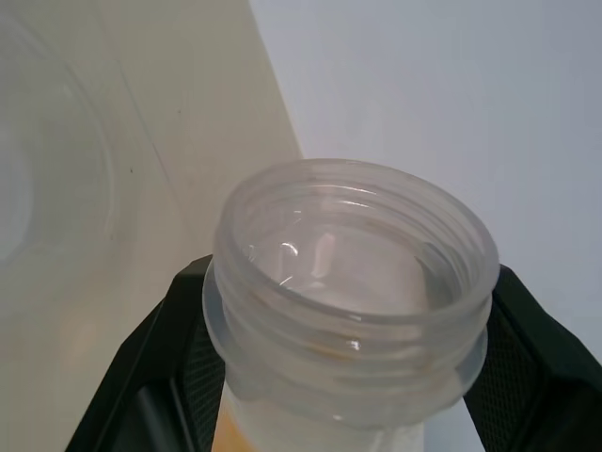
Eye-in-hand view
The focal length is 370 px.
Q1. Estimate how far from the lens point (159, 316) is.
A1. 0.065 m from the camera.

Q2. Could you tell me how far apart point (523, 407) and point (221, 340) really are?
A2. Around 0.054 m.

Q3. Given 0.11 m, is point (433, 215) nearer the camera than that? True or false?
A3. True

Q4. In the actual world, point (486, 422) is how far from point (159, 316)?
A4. Just about 0.065 m.

